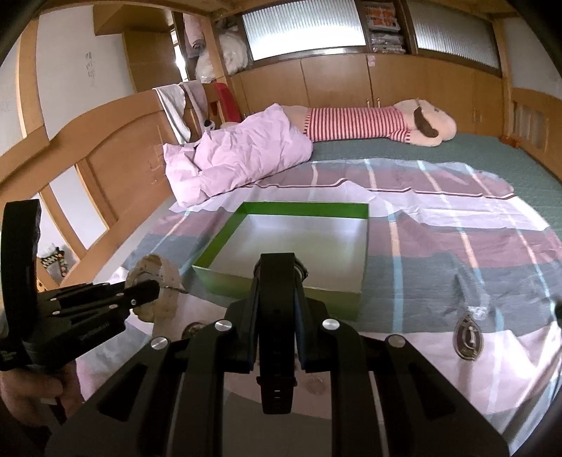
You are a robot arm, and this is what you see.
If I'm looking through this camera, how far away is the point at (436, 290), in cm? 27.1
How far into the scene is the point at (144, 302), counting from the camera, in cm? 15.9
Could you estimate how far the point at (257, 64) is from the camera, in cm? 107.9
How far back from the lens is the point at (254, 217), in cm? 50.2
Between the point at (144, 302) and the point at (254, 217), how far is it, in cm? 36.2
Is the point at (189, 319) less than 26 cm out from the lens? no
